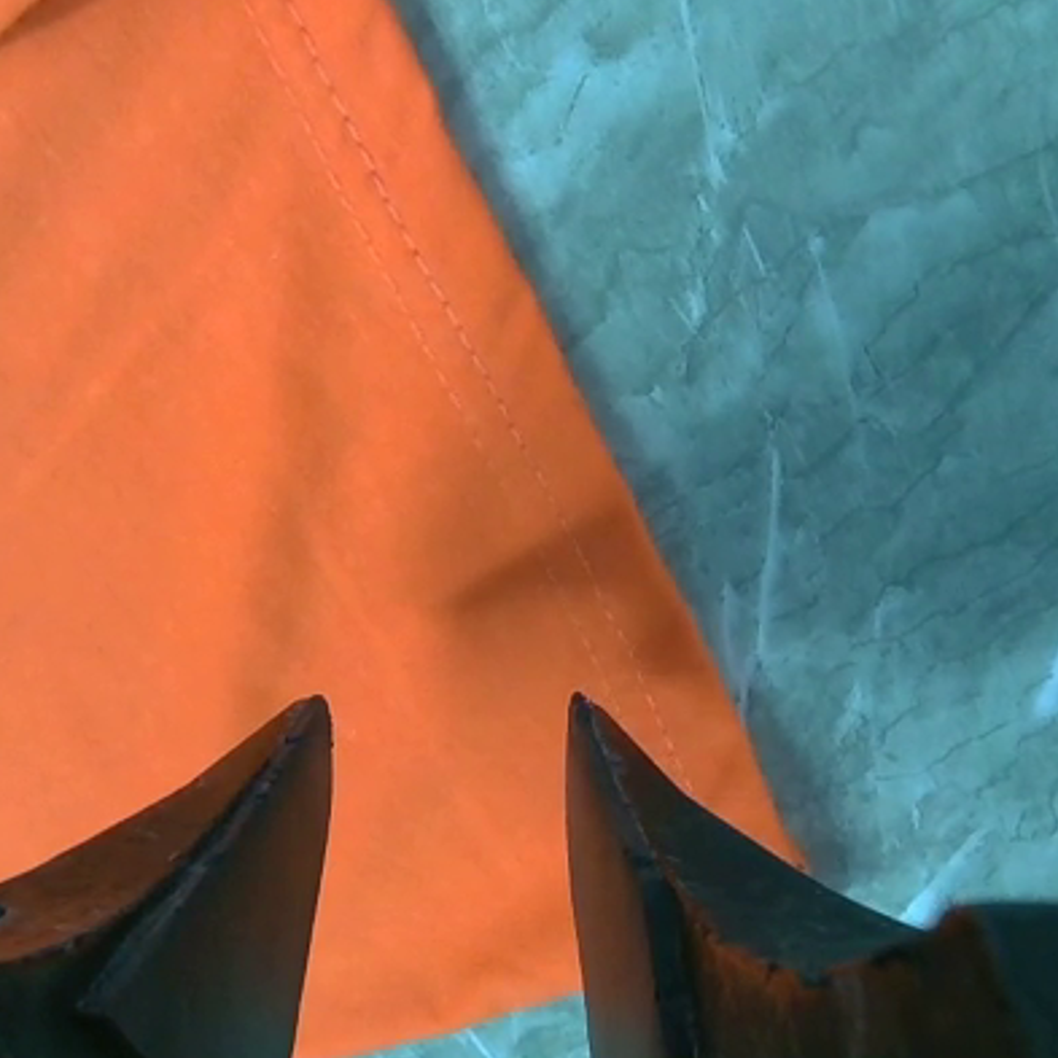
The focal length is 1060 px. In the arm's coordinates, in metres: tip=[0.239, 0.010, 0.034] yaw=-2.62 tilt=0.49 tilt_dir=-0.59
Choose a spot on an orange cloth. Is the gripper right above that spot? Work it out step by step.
Orange cloth: at (87, 399)
Going straight down, the gripper lands at: (485, 648)
Offset right in the picture ≈ -0.064 m
Offset up in the picture ≈ 0.038 m
Picture right, in the arm's axes = (cos(yaw), sin(yaw)) = (cos(-2.62), sin(-2.62)) = (-0.867, -0.498)
Picture up, in the arm's axes = (-sin(yaw), cos(yaw)) = (0.498, -0.867)
Move = offset right × picture right + offset up × picture up = -0.064 × (-0.867, -0.498) + 0.038 × (0.498, -0.867) = (0.074, -0.001) m
Target = tip + move = (0.239, 0.010) + (0.074, -0.001) = (0.313, 0.009) m
Length of the move = √(0.074² + (-0.001)²) = 0.074 m
Lined up (within 0.02 m)? 0.074 ≥ 0.02, so no
